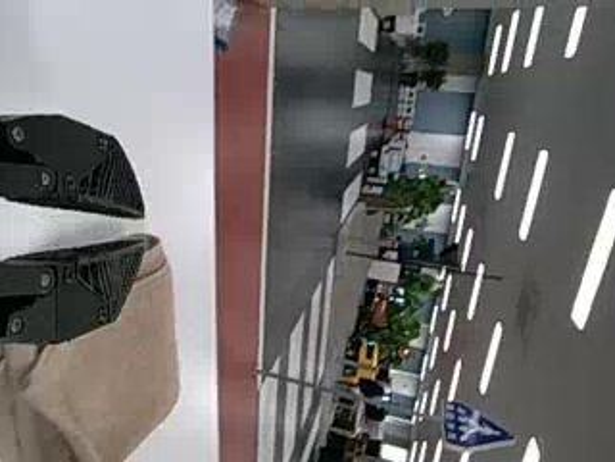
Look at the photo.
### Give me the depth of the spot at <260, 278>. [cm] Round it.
It's 344 cm away.

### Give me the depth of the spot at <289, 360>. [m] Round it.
4.80 m or so.

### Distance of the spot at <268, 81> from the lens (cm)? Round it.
It's about 299 cm away.

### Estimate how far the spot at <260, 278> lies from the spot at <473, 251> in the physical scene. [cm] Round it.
They're about 792 cm apart.

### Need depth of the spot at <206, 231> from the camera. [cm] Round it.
About 54 cm from the camera.

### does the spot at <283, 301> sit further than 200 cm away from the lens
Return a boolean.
true

